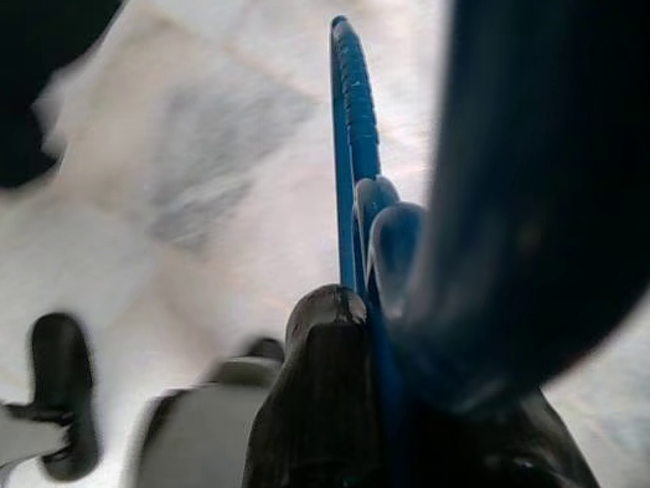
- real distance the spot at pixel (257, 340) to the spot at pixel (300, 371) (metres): 0.579
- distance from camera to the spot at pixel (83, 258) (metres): 0.600
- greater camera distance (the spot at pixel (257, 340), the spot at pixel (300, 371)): spot at pixel (257, 340)
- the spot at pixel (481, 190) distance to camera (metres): 0.073
